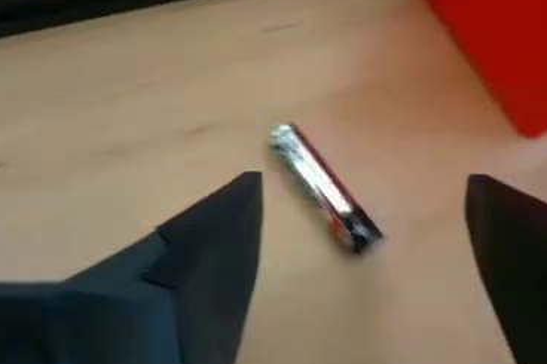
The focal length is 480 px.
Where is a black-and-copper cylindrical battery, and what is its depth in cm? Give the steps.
Position in the image: (354, 228)
Opposite edges: (274, 129), (368, 246)
Span in the image = √((368 − 274)² + (246 − 129)²) = 150 px
Actual span ≈ 4.3 cm
Distance from the camera = focal length × actual span ÷ span in the image = 480 × 4.3 ÷ 150 = 13.8 cm
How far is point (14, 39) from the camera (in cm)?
14.5
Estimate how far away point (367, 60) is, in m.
0.17
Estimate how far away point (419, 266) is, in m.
0.14
